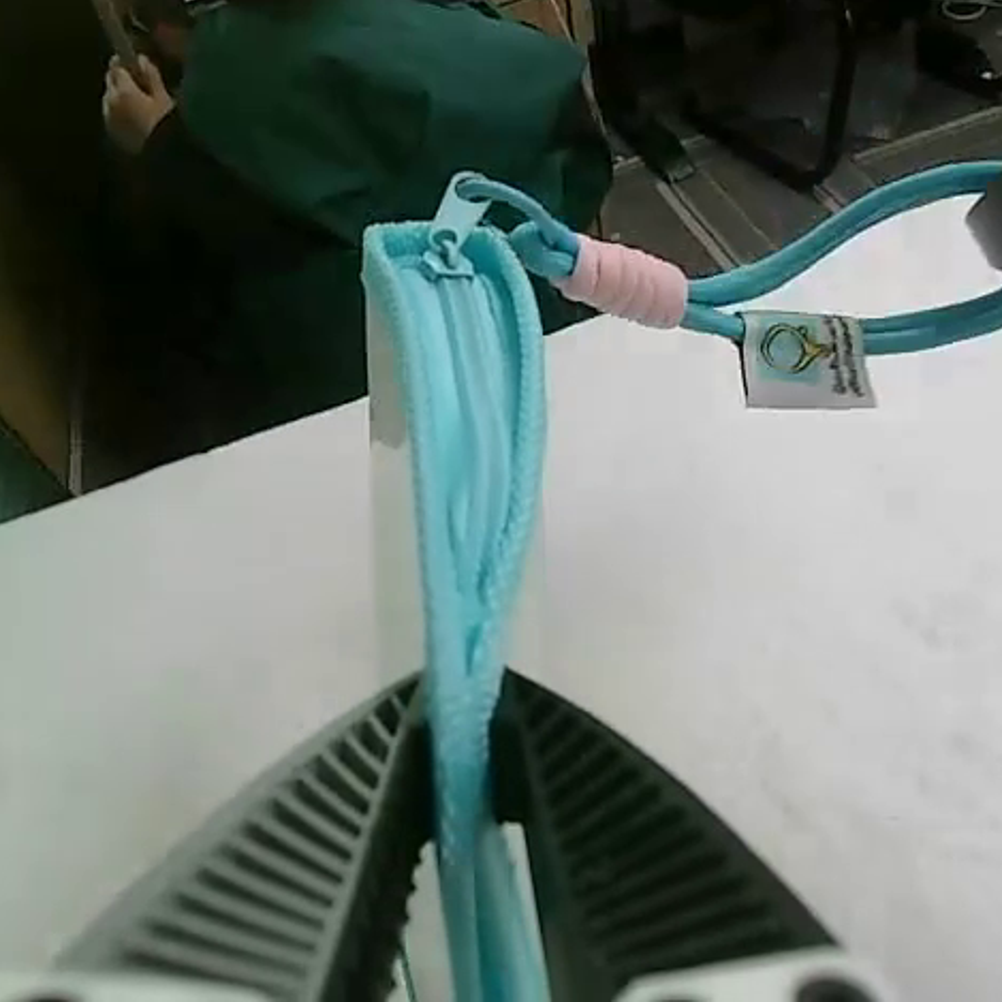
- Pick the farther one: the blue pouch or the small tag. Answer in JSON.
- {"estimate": "small tag"}
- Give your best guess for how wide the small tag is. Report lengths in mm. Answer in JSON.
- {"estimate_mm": 31}
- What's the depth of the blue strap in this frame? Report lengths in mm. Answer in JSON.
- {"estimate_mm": 533}
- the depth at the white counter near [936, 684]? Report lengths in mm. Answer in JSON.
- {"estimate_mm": 376}
